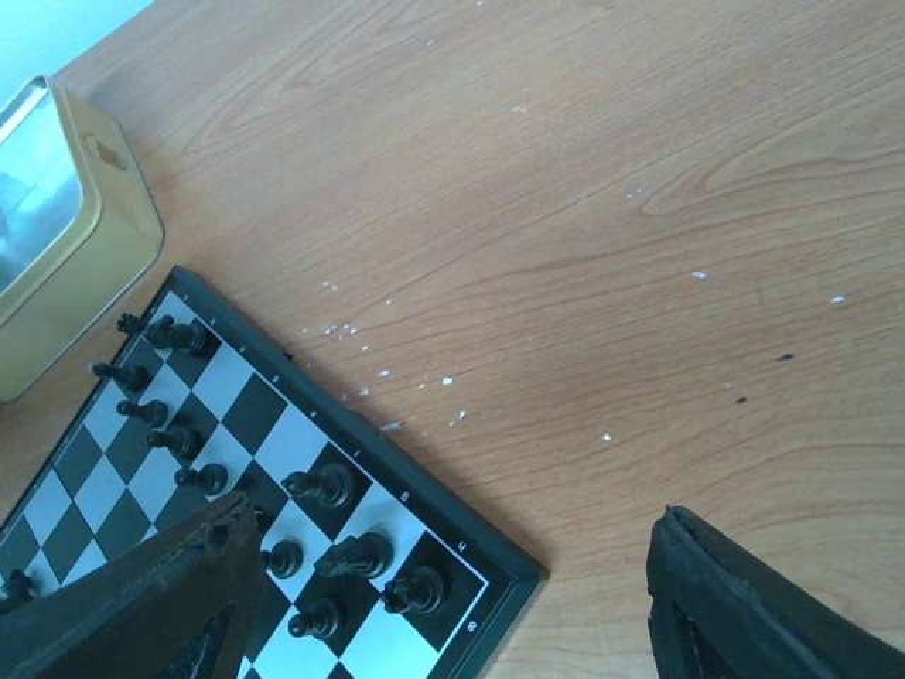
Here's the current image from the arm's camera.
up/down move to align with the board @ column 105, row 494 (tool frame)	down by 6 in
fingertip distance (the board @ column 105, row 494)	11 in
